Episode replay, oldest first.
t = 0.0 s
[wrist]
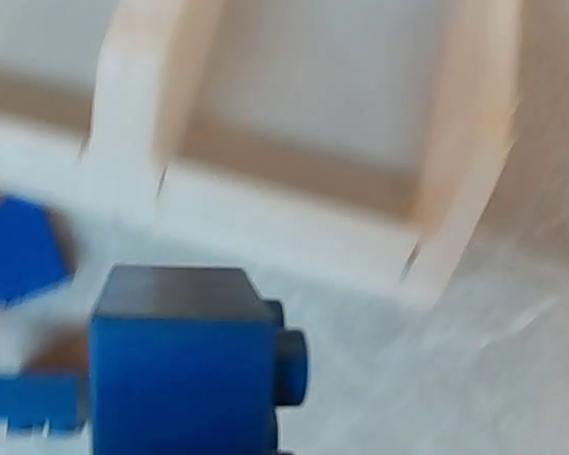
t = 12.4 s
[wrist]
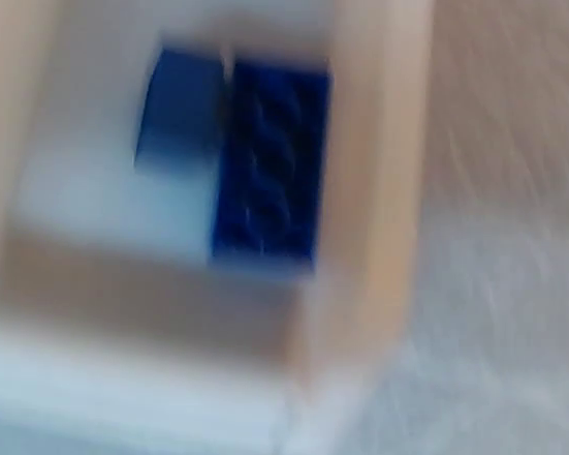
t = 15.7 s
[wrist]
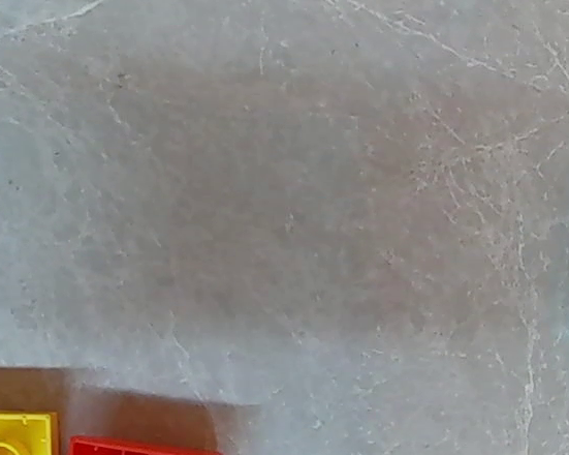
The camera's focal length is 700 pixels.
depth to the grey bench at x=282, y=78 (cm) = 25
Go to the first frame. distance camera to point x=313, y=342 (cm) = 27
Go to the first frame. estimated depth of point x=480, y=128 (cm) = 21
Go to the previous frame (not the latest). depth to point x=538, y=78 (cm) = 26
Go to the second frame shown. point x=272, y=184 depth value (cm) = 21
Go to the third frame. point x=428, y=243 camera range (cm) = 25
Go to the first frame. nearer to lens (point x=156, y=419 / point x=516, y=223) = point x=156, y=419
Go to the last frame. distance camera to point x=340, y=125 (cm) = 25
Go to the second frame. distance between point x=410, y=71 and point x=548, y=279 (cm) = 12
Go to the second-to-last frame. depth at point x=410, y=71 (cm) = 16
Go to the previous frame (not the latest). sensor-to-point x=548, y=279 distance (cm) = 25
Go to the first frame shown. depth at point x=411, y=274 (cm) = 24
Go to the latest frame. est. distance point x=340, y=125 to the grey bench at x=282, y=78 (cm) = 3
